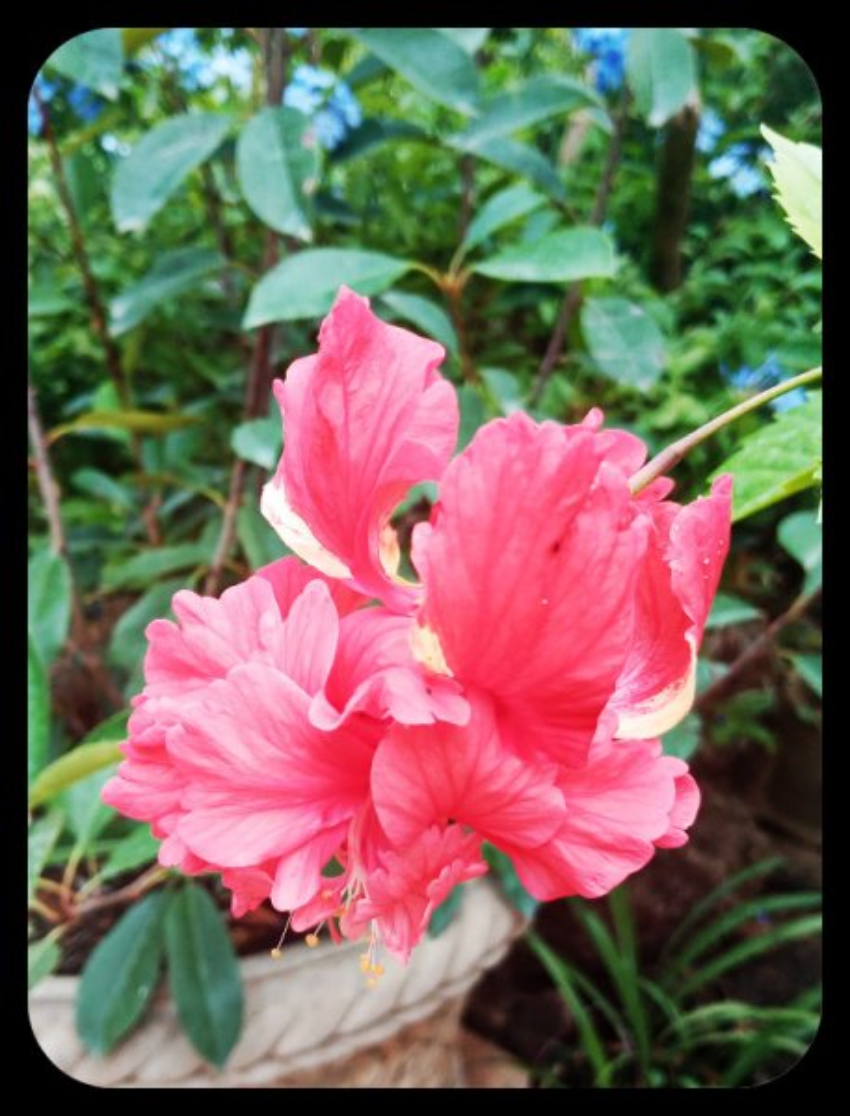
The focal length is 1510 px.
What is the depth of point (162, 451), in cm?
65.5
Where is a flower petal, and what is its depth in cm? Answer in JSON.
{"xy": [532, 577], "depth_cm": 28.7}
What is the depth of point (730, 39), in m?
0.531
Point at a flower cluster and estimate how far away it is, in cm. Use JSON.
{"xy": [428, 668], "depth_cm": 30.1}
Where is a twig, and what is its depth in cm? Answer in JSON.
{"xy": [265, 335], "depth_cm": 55.5}
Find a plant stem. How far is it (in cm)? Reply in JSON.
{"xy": [95, 302], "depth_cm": 60.0}
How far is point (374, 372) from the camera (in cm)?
30.6
